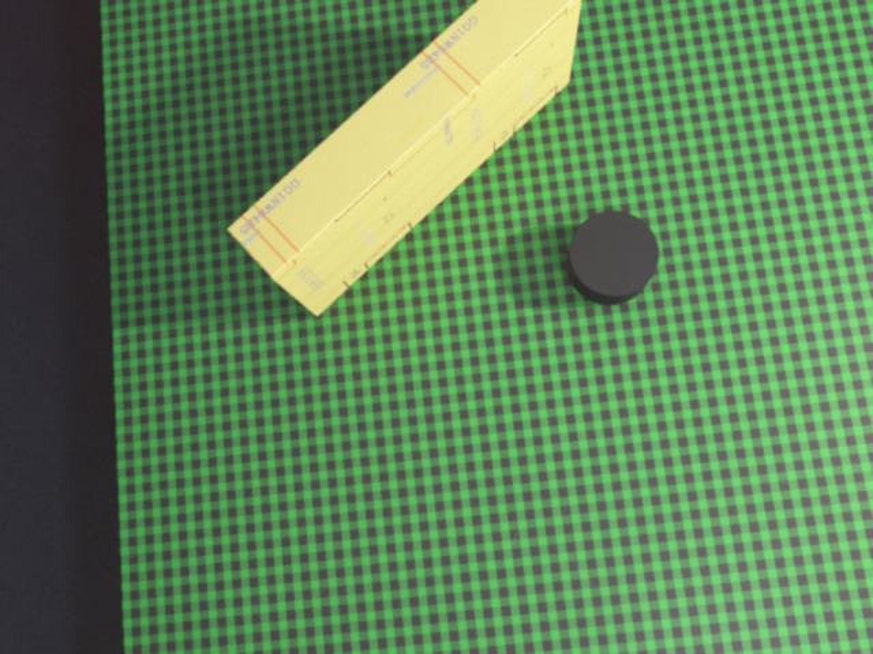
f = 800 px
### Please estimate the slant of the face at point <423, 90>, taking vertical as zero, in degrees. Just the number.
90

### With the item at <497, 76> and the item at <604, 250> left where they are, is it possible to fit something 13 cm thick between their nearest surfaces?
No.

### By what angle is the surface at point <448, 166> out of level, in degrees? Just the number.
90

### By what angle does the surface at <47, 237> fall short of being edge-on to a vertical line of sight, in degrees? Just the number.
0

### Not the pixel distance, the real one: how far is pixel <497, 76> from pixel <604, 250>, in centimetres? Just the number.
12

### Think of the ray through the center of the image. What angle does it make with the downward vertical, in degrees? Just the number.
12

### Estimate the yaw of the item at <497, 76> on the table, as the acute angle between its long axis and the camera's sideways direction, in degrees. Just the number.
43

